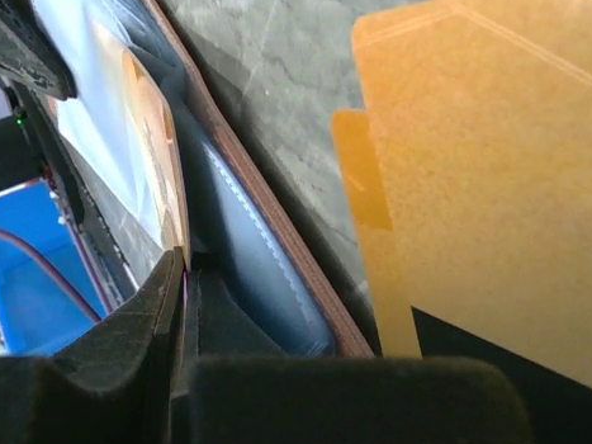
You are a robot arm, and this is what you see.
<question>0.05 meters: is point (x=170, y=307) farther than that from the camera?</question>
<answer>yes</answer>
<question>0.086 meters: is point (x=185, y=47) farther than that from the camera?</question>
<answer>yes</answer>
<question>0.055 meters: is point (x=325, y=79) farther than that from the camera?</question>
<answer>yes</answer>
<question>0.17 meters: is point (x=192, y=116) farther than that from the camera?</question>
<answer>no</answer>
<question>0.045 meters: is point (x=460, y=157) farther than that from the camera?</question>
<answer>yes</answer>
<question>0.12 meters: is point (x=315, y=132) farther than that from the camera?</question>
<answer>no</answer>
